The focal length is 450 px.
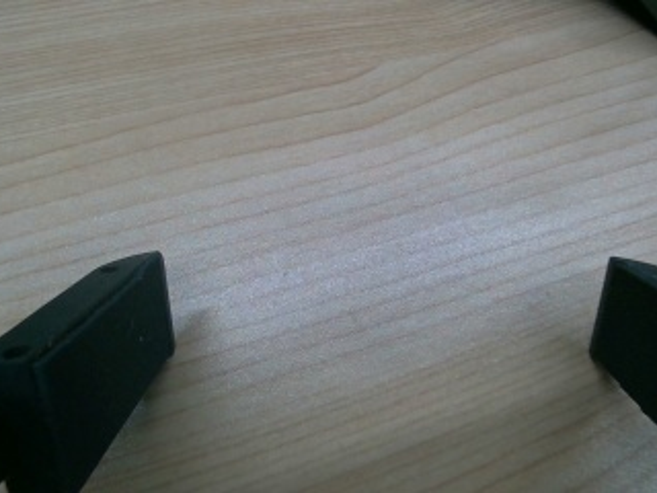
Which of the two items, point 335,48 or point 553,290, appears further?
point 335,48

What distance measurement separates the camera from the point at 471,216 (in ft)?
0.38

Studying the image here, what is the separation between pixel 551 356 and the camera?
0.326 feet

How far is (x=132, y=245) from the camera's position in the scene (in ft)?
0.37

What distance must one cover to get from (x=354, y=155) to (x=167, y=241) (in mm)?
54

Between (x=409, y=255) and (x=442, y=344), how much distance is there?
23mm

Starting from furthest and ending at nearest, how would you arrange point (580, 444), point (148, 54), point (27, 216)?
point (148, 54), point (27, 216), point (580, 444)

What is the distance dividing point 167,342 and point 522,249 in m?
0.09

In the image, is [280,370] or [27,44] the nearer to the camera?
[280,370]

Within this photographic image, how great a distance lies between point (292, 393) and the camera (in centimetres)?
9.7

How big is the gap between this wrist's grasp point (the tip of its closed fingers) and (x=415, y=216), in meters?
0.02

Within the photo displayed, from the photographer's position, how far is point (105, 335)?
6.7cm

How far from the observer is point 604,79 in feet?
0.44

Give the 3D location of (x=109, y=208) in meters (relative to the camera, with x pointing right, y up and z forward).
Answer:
(-0.057, 0.010, 0.116)

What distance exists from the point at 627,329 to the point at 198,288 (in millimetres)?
90

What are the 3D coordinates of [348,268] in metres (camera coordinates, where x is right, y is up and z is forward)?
(0.005, -0.005, 0.109)

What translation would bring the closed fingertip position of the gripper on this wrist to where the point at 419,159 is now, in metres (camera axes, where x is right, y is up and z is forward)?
(0.013, 0.032, 0.010)

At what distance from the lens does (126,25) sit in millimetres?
146

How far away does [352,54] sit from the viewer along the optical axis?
140 mm

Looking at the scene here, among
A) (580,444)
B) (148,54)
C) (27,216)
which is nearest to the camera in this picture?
(580,444)

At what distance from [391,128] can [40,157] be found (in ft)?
0.32

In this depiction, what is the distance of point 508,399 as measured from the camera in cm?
9.6

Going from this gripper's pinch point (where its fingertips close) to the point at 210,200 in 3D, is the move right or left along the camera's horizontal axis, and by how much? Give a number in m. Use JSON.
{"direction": "left", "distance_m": 0.043}

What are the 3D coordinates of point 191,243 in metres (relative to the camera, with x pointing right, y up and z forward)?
(-0.034, 0.001, 0.112)

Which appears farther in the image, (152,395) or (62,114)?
(62,114)

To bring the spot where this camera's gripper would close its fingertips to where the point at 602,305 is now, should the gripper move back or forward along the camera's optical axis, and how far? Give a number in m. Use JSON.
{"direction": "back", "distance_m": 0.029}

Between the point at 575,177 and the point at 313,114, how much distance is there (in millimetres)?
76
